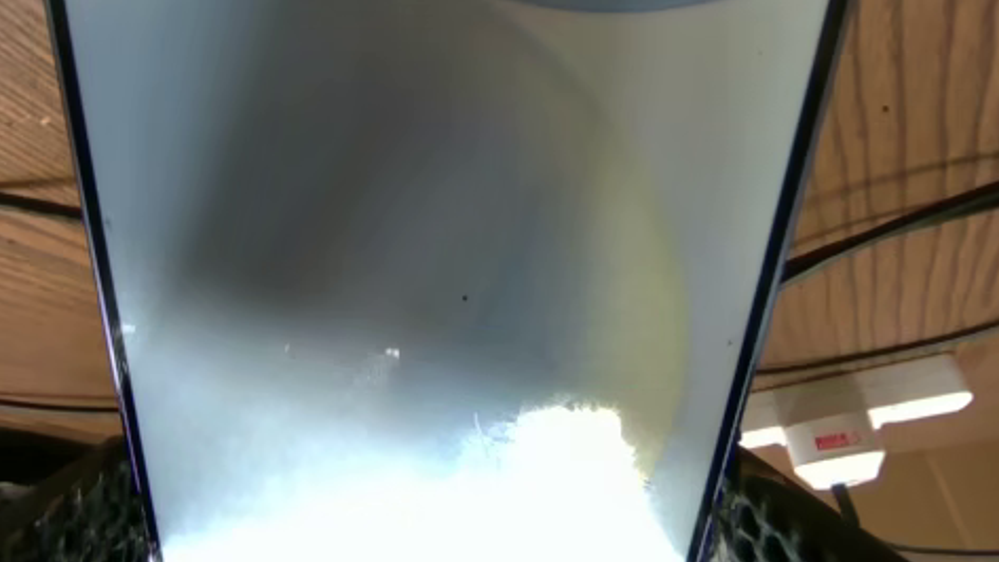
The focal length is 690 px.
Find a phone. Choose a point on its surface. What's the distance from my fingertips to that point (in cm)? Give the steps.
Where the fingertips would meet: at (430, 476), depth ~ 9.5 cm
Phone: at (446, 70), depth ~ 7.0 cm
Forward = object depth - fingertip depth = 7.0 - 9.5 = -2.5 cm
Right of the fingertips ~ 0.2 cm
Down from the fingertips ~ -5.0 cm
Total distance = sqrt(forward**2 + right**2 + down**2) = sqrt((-2.5)**2 + 0.2**2 + (-5.0)**2) = 5.6 cm
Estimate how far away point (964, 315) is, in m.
0.347
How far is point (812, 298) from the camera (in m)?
0.306
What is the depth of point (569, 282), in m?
0.077
